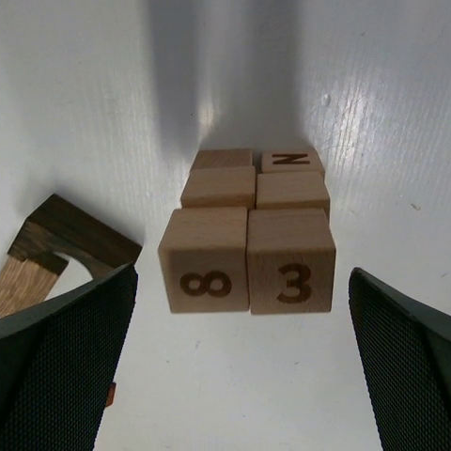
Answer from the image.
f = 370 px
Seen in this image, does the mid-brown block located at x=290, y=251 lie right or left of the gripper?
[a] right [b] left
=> a
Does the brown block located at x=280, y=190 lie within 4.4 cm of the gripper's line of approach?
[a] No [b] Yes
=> b
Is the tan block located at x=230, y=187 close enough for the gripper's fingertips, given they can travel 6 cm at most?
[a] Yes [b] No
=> a
